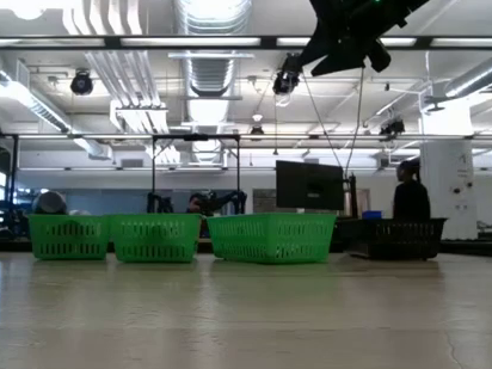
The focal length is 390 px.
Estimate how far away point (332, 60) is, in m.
0.608
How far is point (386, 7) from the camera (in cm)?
50.7
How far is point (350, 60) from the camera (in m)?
0.590
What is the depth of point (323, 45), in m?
0.547
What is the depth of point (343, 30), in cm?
51.0
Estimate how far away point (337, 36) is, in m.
0.532
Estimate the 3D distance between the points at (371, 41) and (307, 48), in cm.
8.7
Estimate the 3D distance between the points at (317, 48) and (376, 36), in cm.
8.0
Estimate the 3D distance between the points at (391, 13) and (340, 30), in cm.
6.8
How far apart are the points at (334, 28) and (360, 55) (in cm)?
11.1
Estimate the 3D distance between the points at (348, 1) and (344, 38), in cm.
6.9
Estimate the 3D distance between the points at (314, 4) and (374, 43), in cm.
11.4
